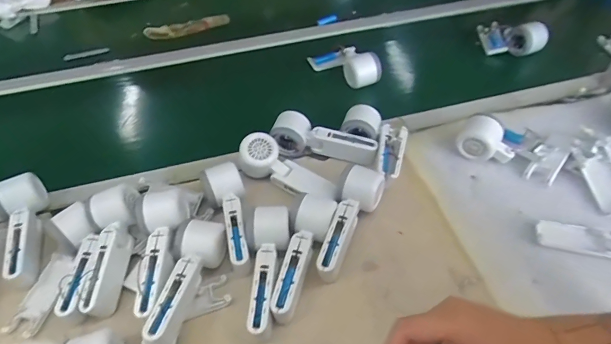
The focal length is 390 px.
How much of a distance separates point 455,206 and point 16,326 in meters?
0.588

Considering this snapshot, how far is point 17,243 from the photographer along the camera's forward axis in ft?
1.634

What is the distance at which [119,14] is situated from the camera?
111.3 cm

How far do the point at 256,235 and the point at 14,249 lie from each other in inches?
12.22

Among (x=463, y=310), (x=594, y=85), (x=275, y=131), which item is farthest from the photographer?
(x=594, y=85)

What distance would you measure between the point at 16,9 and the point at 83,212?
2.608ft

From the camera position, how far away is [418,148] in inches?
24.23

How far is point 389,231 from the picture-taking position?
53.1 centimetres

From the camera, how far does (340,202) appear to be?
52.2 centimetres

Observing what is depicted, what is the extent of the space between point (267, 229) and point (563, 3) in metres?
1.153

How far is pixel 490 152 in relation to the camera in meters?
0.582

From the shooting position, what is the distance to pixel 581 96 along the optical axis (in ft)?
2.238

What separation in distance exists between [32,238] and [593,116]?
0.922m

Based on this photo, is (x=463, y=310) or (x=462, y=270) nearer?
(x=463, y=310)

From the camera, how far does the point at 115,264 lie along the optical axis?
484 mm

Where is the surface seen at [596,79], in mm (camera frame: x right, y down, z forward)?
(533, -169, 707)

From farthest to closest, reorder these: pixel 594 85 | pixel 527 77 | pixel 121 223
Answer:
pixel 527 77 > pixel 594 85 > pixel 121 223

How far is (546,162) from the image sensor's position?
57.4 cm

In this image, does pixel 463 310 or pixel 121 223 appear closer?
pixel 463 310

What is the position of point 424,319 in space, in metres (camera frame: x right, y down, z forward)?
(0.098, 0.121, 0.316)

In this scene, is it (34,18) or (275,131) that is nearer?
(275,131)

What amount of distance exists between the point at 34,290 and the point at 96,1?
0.833 m

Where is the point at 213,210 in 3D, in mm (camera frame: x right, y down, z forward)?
(-132, 55, 555)
